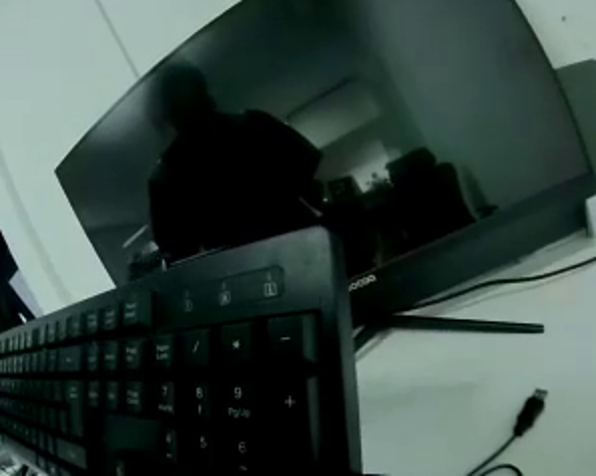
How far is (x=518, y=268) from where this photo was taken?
404 mm

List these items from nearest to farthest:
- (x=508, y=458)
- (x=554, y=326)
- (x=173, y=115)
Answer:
1. (x=508, y=458)
2. (x=554, y=326)
3. (x=173, y=115)

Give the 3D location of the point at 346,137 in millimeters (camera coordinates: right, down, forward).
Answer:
(51, -108, 335)

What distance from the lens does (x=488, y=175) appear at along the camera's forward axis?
0.31 meters

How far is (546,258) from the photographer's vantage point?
1.283 ft

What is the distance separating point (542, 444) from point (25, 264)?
1.06 meters

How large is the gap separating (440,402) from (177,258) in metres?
0.35

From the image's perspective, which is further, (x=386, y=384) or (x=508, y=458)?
(x=386, y=384)

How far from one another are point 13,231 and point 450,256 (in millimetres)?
1032

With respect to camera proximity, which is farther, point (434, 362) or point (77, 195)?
point (77, 195)

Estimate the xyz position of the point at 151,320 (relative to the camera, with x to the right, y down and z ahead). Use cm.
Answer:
(-5.3, 2.8, 10.1)

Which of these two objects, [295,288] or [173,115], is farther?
[173,115]

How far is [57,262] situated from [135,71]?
49.6 centimetres

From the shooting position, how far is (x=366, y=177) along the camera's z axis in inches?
13.23

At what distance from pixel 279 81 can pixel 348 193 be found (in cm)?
14.6

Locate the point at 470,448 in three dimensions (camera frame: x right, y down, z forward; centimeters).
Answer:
(13.2, 14.7, 17.2)

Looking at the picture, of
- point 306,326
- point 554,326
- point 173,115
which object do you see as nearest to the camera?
point 306,326

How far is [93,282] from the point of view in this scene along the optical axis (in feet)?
2.16

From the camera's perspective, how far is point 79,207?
404 mm

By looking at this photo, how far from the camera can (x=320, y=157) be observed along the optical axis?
0.34m

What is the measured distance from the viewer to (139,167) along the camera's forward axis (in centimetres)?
38.0

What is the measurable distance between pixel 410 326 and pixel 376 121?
259mm

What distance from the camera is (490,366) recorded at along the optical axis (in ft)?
0.82
